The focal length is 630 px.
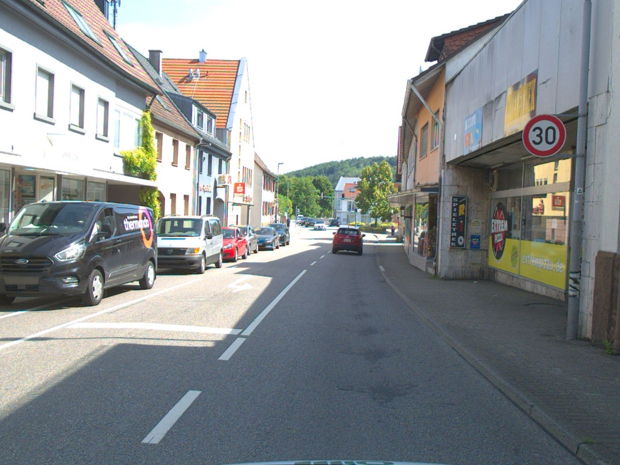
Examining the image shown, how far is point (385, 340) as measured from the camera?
9121 mm

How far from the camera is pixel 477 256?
20.3 meters

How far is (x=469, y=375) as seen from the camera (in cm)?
706

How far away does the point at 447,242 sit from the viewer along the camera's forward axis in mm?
20524

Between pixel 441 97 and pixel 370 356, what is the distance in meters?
17.6

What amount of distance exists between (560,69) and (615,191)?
10.3 ft

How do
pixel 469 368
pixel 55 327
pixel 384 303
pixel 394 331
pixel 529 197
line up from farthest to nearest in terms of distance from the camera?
1. pixel 529 197
2. pixel 384 303
3. pixel 394 331
4. pixel 55 327
5. pixel 469 368

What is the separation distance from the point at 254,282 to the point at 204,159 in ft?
73.3

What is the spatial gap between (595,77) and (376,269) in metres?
18.3

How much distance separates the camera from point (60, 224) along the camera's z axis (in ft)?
44.4

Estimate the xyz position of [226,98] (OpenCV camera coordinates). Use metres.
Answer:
(-6.58, -10.06, 49.26)

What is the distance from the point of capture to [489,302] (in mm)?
13400

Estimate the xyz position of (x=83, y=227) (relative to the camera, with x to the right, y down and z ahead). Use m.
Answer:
(-4.75, -0.10, 13.14)

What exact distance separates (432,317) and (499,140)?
18.5 ft

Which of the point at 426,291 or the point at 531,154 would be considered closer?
the point at 531,154

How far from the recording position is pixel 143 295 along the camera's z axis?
13831 millimetres

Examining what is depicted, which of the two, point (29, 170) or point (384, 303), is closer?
point (384, 303)

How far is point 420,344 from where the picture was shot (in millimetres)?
8915

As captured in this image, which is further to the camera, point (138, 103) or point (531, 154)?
point (138, 103)

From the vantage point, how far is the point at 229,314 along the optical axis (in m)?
10.9

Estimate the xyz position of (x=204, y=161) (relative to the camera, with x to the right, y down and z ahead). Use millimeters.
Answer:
(-6497, -4154, 38561)

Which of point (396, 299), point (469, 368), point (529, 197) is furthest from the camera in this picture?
point (529, 197)

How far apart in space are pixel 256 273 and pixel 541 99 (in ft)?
38.8
